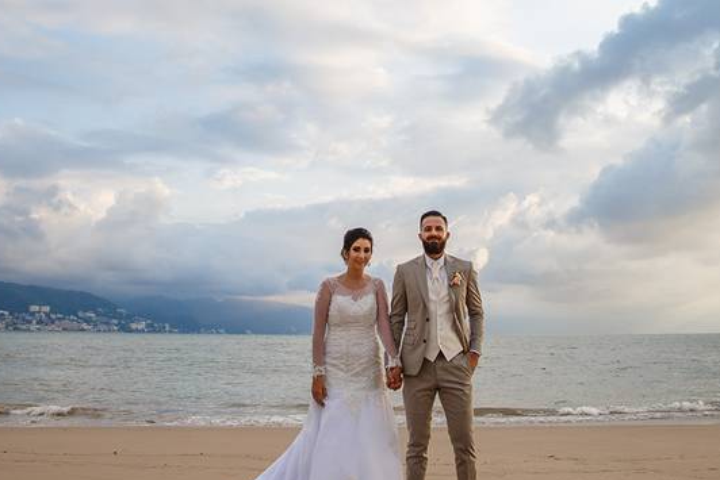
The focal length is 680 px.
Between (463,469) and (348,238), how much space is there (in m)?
2.29

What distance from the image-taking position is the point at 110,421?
64.9 ft

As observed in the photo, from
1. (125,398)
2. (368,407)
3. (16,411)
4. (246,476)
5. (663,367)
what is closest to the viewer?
(368,407)

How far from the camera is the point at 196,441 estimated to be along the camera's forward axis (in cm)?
1484

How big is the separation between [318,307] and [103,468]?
271 inches

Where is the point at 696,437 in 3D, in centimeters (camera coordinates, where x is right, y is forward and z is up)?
(734, 1493, -430)

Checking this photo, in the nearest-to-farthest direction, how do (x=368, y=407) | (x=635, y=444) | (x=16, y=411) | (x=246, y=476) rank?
(x=368, y=407) < (x=246, y=476) < (x=635, y=444) < (x=16, y=411)

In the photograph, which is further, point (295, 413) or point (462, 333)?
point (295, 413)

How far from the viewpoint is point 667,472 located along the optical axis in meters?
10.6

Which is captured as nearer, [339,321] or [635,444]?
[339,321]

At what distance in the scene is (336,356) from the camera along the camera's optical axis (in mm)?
6010

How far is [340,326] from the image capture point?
19.8 ft

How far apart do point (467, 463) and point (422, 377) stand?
861 mm

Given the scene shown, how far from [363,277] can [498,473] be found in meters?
5.74

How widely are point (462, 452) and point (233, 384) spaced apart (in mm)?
30938

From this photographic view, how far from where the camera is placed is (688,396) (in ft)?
93.3

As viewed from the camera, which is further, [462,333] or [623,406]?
[623,406]

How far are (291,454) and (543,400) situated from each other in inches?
909

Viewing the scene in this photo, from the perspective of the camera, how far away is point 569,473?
34.4ft

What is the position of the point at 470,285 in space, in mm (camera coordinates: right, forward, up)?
(1053, 6456, -438)

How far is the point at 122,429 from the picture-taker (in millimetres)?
17224

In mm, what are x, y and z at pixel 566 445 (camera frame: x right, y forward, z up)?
(4159, 13892, -4112)

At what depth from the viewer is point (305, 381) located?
38.0m
